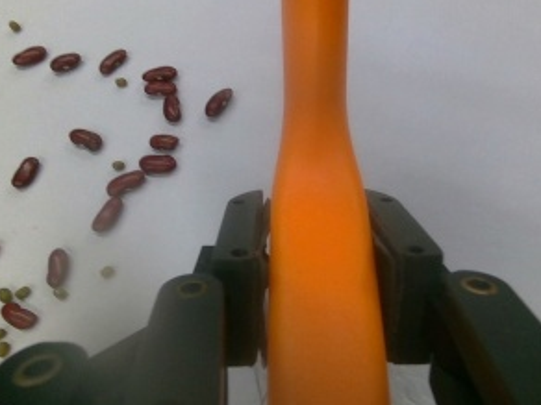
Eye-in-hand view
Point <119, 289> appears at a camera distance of 15.2 centimeters.
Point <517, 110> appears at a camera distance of 17.4 centimeters.
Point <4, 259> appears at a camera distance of 16.0 centimeters.
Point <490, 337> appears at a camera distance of 5.5 centimeters.
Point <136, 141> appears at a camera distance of 17.9 centimeters.
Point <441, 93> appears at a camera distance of 18.0 centimeters.
